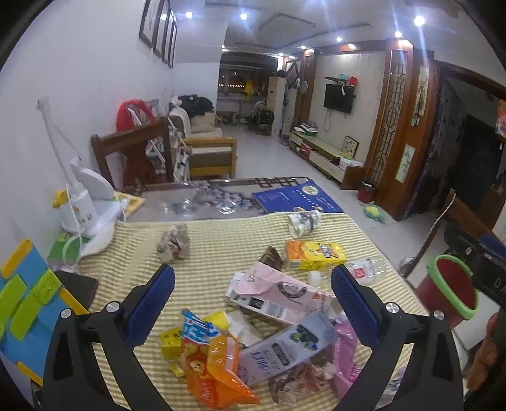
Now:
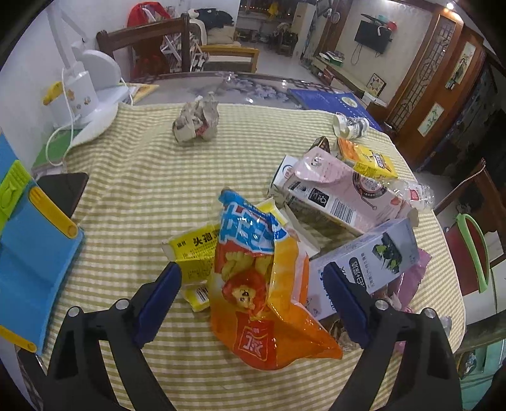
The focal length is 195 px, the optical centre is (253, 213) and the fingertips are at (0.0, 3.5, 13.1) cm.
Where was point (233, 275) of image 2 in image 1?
[189, 354]
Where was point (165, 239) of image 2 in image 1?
[156, 332]
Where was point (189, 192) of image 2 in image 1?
[171, 300]
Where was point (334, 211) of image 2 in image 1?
[268, 311]
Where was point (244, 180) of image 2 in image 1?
[210, 291]
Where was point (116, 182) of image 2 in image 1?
[120, 291]
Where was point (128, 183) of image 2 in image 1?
[129, 292]
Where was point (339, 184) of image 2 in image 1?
[269, 293]
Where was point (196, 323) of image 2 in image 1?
[179, 384]
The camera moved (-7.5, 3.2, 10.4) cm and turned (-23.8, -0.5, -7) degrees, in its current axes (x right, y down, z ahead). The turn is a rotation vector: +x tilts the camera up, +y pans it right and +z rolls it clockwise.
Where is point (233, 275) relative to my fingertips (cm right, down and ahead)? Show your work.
Same point in image 1: (189, 354)
Lens distortion: too large to triangulate
Estimated depth ≈ 11.5 cm
Right of the camera = (x − centre x) × depth / focal length = (233 − 253) × 11.5 / 195 = -1.2 cm
Down from the camera = (y − centre y) × depth / focal length = (275 − 213) × 11.5 / 195 = 3.7 cm
Offset = (right, down, depth) − fingertips = (-1.2, 3.7, 11.5) − (0.0, 3.5, 13.1) = (-1.2, 0.2, -1.6) cm
Between the fingers? yes
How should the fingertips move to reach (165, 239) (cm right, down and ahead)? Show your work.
Same point in image 1: (156, 332)
Lens distortion: too large to triangulate
Estimated depth ≈ 20.7 cm
Right of the camera ≈ -10.0 cm
Down from the camera ≈ 3.1 cm
Offset = (right, down, depth) − fingertips = (-10.0, 3.1, 20.7) − (0.0, 3.5, 13.1) = (-10.0, -0.4, 7.6) cm
Between the fingers? no
